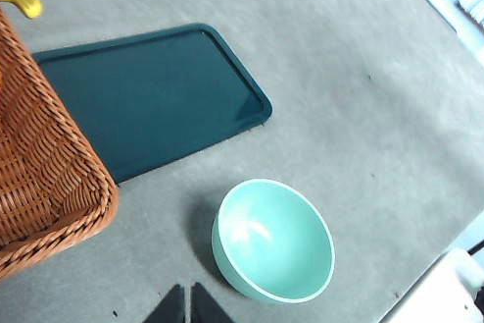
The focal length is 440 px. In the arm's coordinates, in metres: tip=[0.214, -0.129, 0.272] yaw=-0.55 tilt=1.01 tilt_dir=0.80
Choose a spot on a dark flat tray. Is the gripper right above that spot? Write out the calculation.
Dark flat tray: at (152, 91)
Going straight down, the gripper lands: below the image
Offset right in the image ≈ 0.035 m
Offset up in the image ≈ 0.336 m
Image right, in the arm's axes = (cos(yaw), sin(yaw)) = (cos(-0.55), sin(-0.55)) = (0.853, -0.523)
Image up, in the arm's axes = (-sin(yaw), cos(yaw)) = (0.523, 0.853)
Move = offset right · image right + offset up · image up = 0.035 · (0.853, -0.523) + 0.336 · (0.523, 0.853) = (0.206, 0.268) m
Target = tip + move = (0.214, -0.129) + (0.206, 0.268) = (0.420, 0.139) m
Length of the move = √(0.206² + 0.268²) = 0.338 m
Lined up (within 0.02 m)? 0.338 ≥ 0.02, so no
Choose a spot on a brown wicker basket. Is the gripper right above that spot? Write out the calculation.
Brown wicker basket: at (53, 146)
Going straight down, the gripper lands: below the image
Offset right in the image ≈ -0.054 m
Offset up in the image ≈ 0.198 m
Image right, in the arm's axes = (cos(yaw), sin(yaw)) = (cos(-0.55), sin(-0.55)) = (0.853, -0.523)
Image up, in the arm's axes = (-sin(yaw), cos(yaw)) = (0.523, 0.853)
Move = offset right · image right + offset up · image up = -0.054 · (0.853, -0.523) + 0.198 · (0.523, 0.853) = (0.057, 0.197) m
Target = tip + move = (0.214, -0.129) + (0.057, 0.197) = (0.271, 0.068) m
Length of the move = √(0.057² + 0.197²) = 0.205 m
Lined up (within 0.02 m)? 0.205 ≥ 0.02, so no
